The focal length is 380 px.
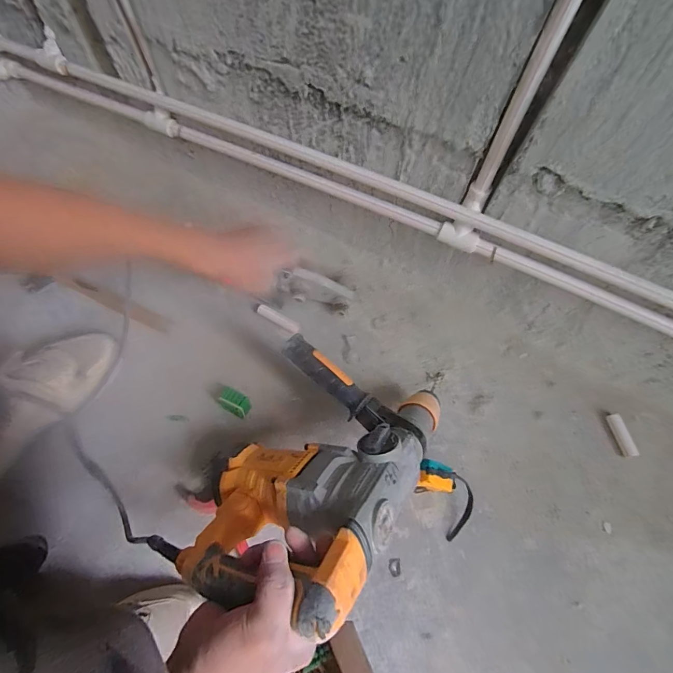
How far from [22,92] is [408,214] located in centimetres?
89.5

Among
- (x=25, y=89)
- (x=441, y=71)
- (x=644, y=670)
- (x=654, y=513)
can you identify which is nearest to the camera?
(x=441, y=71)

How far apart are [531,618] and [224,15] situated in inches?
34.38

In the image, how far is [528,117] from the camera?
43.6cm

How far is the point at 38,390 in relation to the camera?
54.7 centimetres

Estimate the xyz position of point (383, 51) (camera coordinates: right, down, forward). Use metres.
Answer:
(0.053, -0.317, 0.427)

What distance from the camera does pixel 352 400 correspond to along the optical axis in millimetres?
508

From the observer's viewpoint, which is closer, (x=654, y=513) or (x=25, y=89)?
(x=654, y=513)

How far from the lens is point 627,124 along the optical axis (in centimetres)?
37.4

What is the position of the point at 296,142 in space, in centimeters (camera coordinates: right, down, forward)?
(-6.1, -30.0, 59.4)

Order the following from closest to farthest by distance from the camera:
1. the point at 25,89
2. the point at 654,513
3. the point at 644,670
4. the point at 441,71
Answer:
the point at 441,71
the point at 644,670
the point at 654,513
the point at 25,89

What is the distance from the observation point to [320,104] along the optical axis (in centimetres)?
52.3

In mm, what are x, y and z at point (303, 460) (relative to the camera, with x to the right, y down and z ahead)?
(-38, 142, 440)

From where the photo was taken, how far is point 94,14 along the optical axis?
0.585 m

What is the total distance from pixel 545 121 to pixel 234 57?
416mm

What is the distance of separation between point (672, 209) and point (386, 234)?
1.225 feet

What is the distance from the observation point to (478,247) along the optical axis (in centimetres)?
55.8

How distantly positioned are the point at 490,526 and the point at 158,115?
0.867m

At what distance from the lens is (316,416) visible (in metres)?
0.618

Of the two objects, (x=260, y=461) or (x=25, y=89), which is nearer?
(x=260, y=461)

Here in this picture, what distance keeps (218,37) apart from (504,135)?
400 millimetres

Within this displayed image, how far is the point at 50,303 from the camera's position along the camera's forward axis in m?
0.708

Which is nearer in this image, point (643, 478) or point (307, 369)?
point (307, 369)
